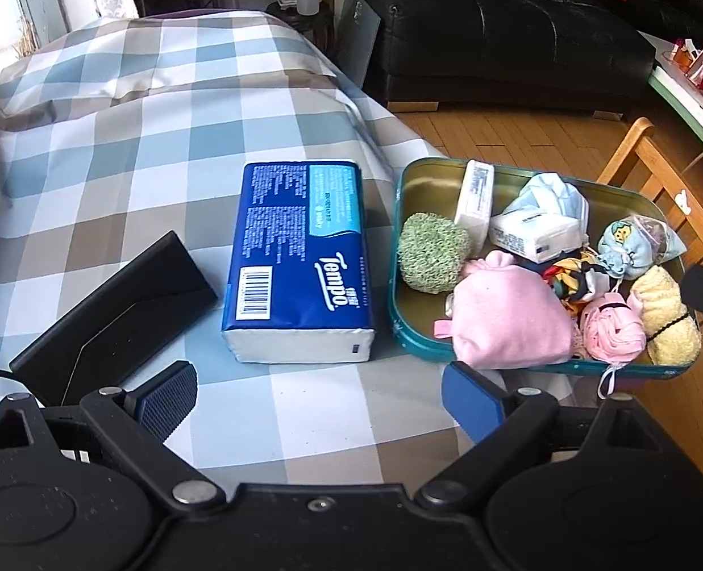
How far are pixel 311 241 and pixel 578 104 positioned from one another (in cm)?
131.7

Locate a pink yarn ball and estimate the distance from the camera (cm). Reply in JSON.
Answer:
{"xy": [611, 327], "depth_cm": 27.2}

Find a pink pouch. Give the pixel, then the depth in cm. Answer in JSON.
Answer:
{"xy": [508, 316], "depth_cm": 25.0}

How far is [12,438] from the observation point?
0.068 m

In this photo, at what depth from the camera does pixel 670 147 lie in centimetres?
122.3

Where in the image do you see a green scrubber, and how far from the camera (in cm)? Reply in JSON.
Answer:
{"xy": [432, 253], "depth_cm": 31.5}

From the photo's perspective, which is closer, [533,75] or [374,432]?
[374,432]

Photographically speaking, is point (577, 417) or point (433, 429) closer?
point (577, 417)

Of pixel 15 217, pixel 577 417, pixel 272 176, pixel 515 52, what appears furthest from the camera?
pixel 515 52

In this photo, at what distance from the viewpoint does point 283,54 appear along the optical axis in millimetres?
559

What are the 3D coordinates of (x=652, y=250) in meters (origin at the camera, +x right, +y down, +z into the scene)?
(0.272, -0.028, 0.310)

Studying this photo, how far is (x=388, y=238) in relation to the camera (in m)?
0.375

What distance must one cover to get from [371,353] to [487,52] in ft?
3.229

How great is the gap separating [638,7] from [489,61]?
139.5 cm

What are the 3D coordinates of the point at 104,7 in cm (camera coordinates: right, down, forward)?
(-57.8, -66.4, 72.1)

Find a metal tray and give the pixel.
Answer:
[659,208]

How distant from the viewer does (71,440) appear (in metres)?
0.080

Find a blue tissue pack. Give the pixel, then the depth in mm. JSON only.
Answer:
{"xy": [301, 256], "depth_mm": 284}

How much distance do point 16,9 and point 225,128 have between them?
46.72 inches

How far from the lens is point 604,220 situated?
394 mm

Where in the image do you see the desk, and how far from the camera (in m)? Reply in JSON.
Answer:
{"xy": [91, 142], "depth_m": 0.421}

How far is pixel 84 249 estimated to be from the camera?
1.143 ft

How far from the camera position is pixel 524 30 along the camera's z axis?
919 millimetres
